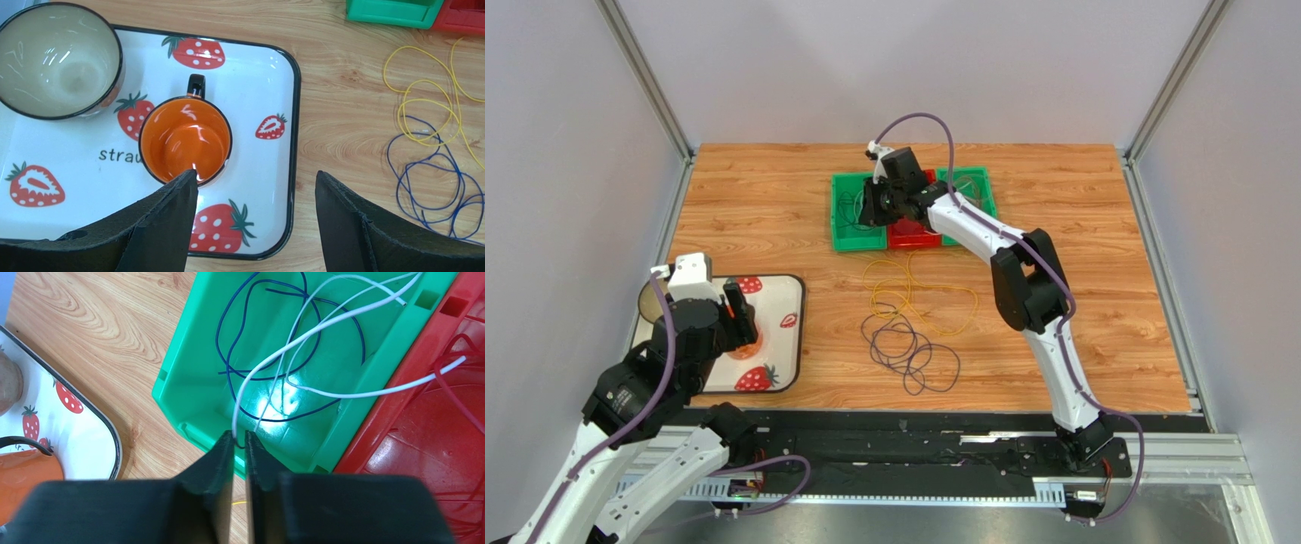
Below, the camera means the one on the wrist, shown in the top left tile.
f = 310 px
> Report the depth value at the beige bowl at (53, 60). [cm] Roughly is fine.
Looks like 36 cm.
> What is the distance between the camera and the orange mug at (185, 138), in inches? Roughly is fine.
Roughly 15 in.
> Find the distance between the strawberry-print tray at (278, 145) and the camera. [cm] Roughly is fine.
39 cm, roughly.
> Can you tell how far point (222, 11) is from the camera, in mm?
It's 426 mm away.
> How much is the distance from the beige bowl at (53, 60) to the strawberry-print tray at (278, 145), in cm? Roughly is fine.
About 28 cm, straight-line.
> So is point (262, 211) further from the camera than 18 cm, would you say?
yep
